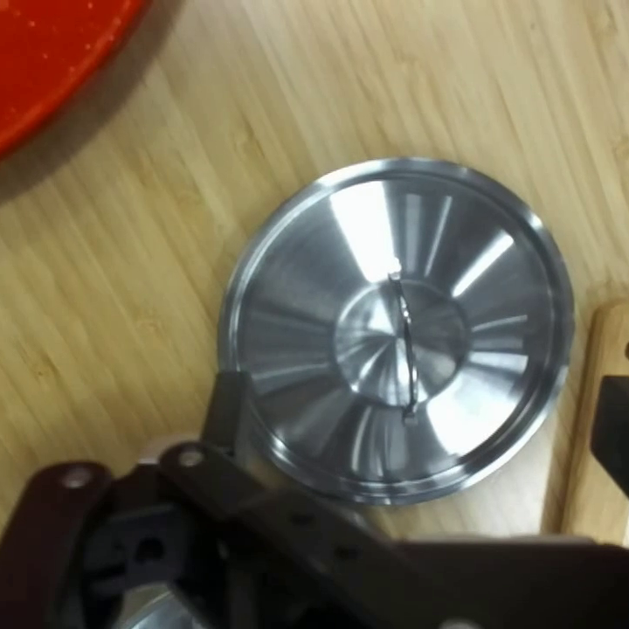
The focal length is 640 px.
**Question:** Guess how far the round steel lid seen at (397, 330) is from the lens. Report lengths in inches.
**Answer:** 8.6 inches

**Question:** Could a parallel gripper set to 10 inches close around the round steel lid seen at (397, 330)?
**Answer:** Yes

